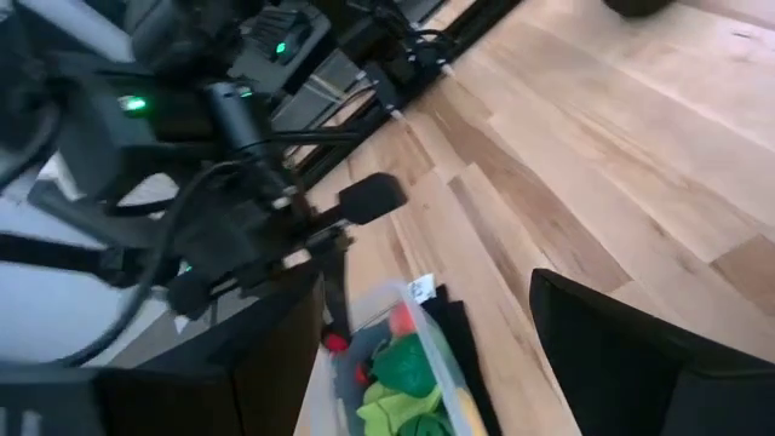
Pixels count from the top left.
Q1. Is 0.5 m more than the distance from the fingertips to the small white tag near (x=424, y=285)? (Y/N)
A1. Y

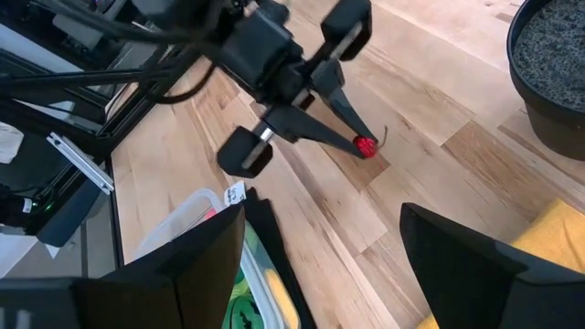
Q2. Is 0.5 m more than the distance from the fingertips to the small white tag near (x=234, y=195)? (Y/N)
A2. Y

